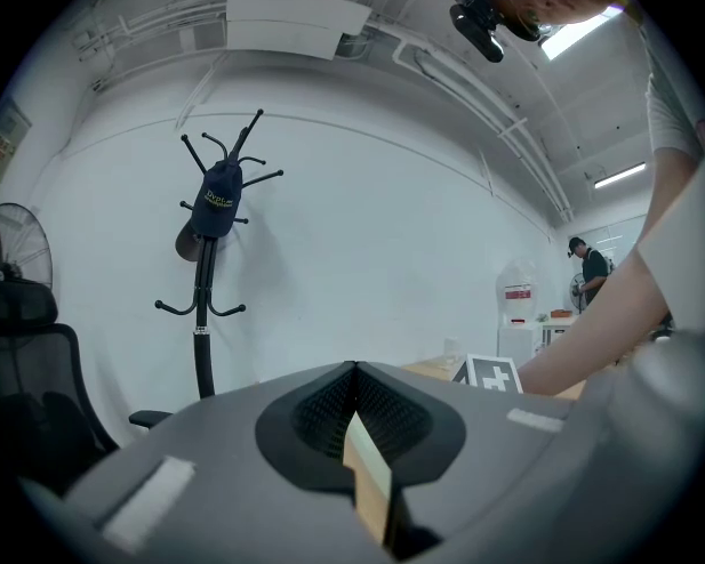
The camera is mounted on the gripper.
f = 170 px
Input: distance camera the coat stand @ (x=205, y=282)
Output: around 40.3 centimeters
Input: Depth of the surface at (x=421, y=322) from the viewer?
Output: around 84.1 centimeters
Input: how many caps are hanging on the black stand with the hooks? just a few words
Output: looks like two
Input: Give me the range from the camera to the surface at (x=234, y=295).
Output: around 58.8 centimeters
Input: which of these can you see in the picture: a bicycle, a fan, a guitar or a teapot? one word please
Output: fan
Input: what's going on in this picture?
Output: it's a fisheye view from a gripper in a white-walled room, with a black rack on the left, someone's arm reaching in from the right and another person in the background.
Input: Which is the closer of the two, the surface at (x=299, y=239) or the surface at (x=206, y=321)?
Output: the surface at (x=206, y=321)
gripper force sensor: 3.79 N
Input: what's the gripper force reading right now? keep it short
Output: 3.79 N
